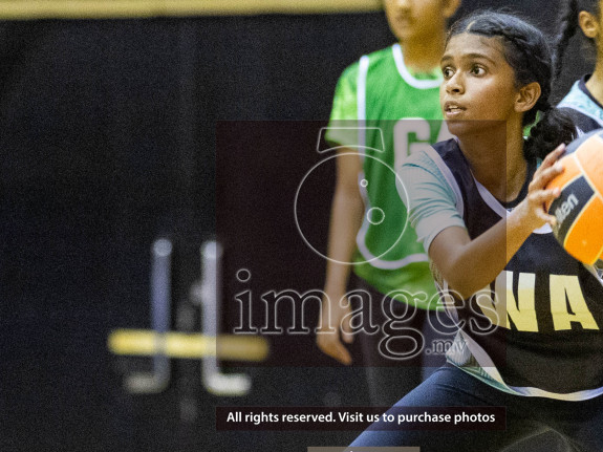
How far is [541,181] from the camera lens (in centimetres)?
657

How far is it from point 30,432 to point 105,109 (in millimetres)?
1622

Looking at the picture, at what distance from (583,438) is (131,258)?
11559mm

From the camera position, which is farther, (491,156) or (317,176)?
(317,176)

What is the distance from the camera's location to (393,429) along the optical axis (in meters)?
7.09

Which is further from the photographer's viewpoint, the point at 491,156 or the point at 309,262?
the point at 309,262

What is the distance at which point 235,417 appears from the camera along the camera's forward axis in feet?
49.2

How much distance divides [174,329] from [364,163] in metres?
7.44

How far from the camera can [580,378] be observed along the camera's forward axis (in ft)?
23.2

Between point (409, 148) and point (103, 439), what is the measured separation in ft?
27.9

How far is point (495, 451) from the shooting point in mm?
7239

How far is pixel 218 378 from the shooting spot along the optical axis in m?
18.3

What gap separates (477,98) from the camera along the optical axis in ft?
23.6

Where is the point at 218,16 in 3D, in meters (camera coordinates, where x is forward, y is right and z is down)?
(18.15, -0.39, -1.00)

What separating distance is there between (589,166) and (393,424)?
0.71m

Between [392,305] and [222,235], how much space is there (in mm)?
7180

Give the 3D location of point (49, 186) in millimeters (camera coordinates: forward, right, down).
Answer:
(18700, -1230, -195)

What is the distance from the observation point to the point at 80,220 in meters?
18.7

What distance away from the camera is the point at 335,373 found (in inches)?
714

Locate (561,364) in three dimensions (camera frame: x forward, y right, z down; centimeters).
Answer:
(710, 48, 26)

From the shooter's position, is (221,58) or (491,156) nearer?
(491,156)
